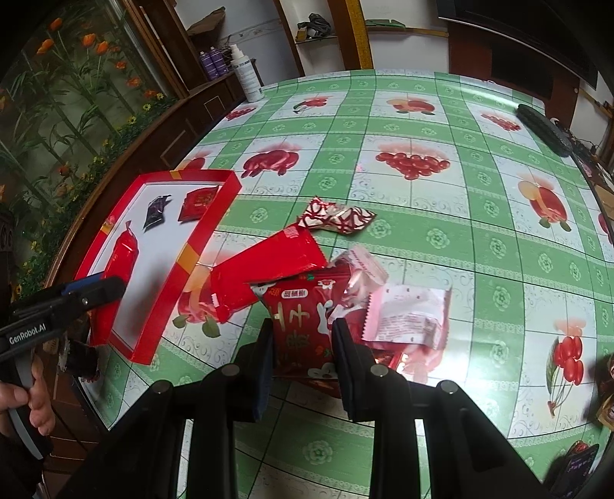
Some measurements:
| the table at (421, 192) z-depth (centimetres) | 22.2 |
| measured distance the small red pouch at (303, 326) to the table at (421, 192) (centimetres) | 20.6 |
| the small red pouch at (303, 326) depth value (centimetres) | 9.9 |
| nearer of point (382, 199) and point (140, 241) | point (382, 199) |
